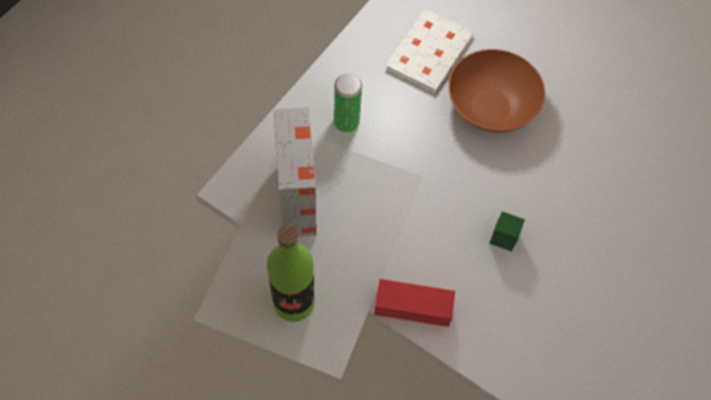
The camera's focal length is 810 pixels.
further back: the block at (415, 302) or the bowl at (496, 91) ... The bowl
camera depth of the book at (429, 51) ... 1.7 m
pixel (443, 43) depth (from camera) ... 1.7 m
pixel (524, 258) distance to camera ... 1.5 m
